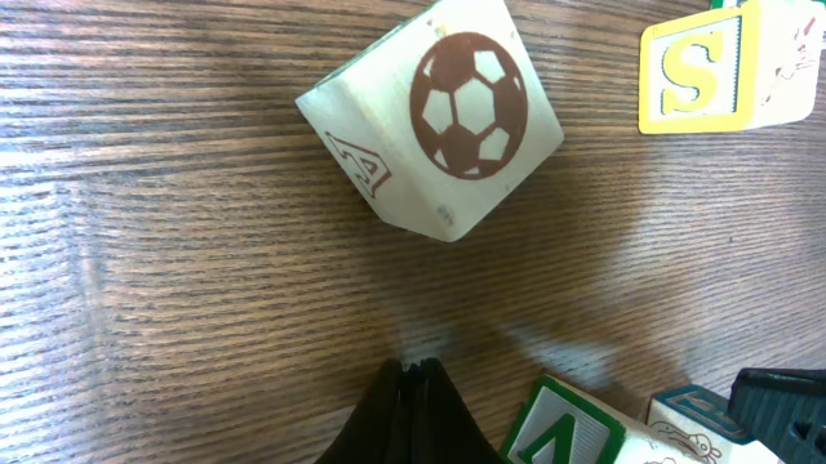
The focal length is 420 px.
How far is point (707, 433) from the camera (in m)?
0.136
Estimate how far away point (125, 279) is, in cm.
7.2
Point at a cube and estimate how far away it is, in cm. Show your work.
Location: (431, 116)
Opposite edges: (386, 34), (503, 198)
Apparent size = sqrt((503 - 386)**2 + (198 - 34)**2) = 201 px
True size ~ 3.0 cm
Distance from the camera = focal length * true size / apparent size = 420 * 3.0 / 201 = 6.3 cm
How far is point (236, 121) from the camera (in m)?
0.076
